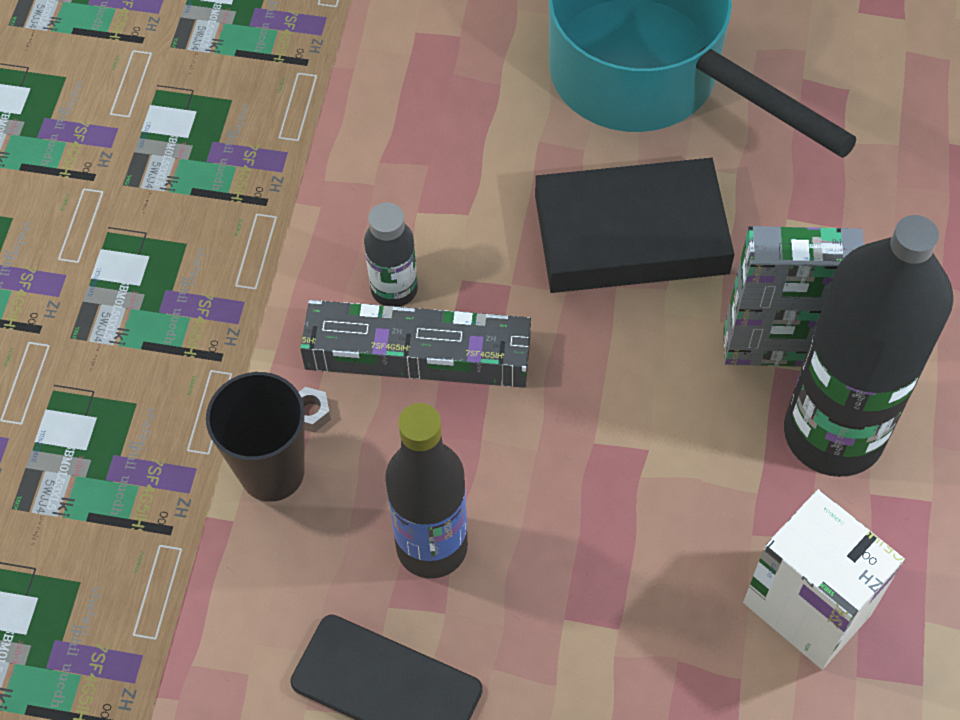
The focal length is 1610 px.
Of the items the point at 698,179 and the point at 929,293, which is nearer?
the point at 929,293

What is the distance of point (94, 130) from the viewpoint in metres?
2.42

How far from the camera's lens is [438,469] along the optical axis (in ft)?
3.87

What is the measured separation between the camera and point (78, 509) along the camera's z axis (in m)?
2.12

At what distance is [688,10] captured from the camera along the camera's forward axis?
1592mm

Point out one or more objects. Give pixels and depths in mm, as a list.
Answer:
- box [821,578]: 1188 mm

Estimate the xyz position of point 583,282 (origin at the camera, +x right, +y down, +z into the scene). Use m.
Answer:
(0.093, -0.070, 1.443)

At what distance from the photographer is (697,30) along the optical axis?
159.2 centimetres

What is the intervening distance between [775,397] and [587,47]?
16.33 inches

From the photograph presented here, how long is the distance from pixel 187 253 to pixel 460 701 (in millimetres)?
1199

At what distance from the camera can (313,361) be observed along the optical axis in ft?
4.61

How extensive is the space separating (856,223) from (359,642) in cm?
60.0

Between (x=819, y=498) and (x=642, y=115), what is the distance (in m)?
0.46

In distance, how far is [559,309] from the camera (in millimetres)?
1446

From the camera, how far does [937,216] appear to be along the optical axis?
4.885 feet

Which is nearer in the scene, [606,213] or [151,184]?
[606,213]

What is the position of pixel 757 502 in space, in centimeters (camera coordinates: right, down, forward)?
(23.4, 12.0, 135.4)
